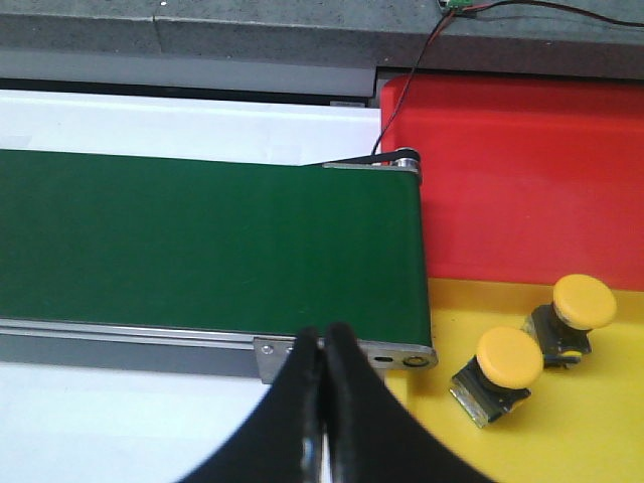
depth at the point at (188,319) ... 316 mm
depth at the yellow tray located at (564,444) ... 332 mm
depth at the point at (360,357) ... 96 mm
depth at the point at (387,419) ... 75 mm
